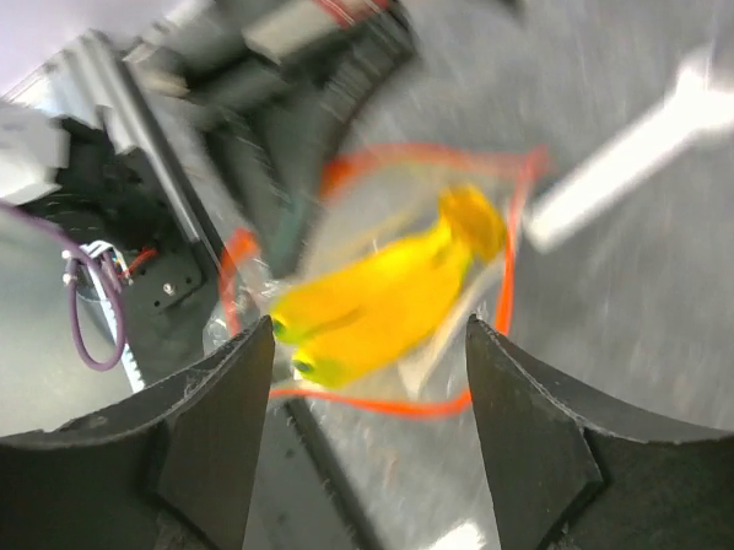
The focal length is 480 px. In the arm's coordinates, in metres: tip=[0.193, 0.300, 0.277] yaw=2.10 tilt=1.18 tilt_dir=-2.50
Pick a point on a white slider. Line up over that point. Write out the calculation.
White slider: at (701, 108)
Going straight down, the gripper lands at: (458, 378)
Offset right in the picture ≈ 0.204 m
Offset up in the picture ≈ 0.198 m
Picture right, in the arm's axes = (cos(yaw), sin(yaw)) = (cos(2.10), sin(2.10)) = (-0.505, 0.863)
Picture up, in the arm's axes = (-sin(yaw), cos(yaw)) = (-0.863, -0.505)
Move = offset right × picture right + offset up × picture up = 0.204 × (-0.505, 0.863) + 0.198 × (-0.863, -0.505) = (-0.274, 0.076) m
New position = tip + move = (0.193, 0.300) + (-0.274, 0.076) = (-0.081, 0.376) m
Length of the move = √((-0.274)² + 0.076²) = 0.284 m
Lined up before moving (within 0.02 m)? 0.284 ≥ 0.02, so no
